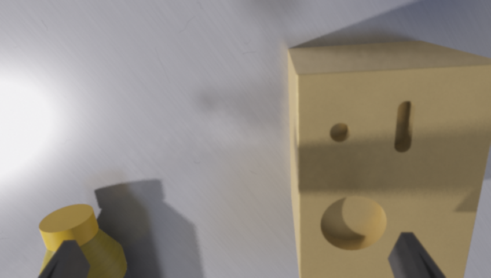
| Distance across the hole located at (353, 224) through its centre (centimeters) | 2.6 |
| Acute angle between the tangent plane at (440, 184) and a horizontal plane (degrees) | 0 |
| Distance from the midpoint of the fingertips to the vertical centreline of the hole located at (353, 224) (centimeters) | 4.4 |
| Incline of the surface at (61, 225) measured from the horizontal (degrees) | 90 |
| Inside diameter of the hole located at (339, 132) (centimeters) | 0.7 |
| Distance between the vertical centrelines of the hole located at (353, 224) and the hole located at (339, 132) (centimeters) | 4.1 |
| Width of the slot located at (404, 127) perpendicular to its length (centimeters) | 0.6 |
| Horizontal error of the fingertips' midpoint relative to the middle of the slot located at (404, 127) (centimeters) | 6.7 |
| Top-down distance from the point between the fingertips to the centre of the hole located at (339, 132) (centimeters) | 4.8 |
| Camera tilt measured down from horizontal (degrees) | 68 |
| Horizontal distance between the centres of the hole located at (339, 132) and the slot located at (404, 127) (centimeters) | 2.3 |
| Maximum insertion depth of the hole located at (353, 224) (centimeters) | 0.7 |
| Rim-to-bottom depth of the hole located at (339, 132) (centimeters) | 0.6 |
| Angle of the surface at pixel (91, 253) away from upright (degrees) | 26 |
